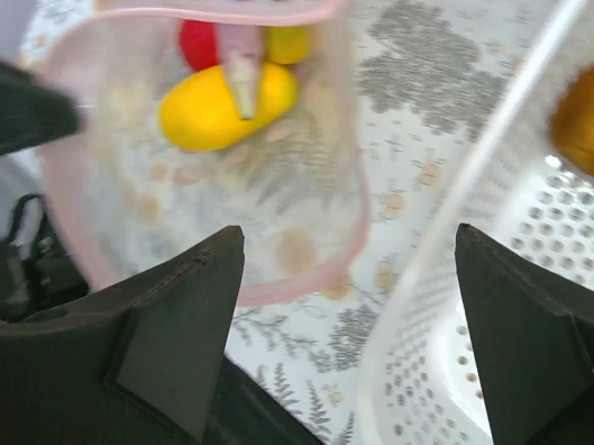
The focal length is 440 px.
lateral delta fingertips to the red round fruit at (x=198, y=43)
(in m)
left 0.121 metres
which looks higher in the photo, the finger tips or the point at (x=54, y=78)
the point at (x=54, y=78)
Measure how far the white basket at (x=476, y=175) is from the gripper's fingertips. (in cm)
around 10.6 centimetres
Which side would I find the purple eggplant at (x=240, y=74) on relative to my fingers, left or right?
left
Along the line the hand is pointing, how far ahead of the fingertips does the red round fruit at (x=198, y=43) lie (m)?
around 0.222 metres
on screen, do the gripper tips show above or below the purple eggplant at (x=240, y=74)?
below
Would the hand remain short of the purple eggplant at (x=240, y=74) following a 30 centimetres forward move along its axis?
no
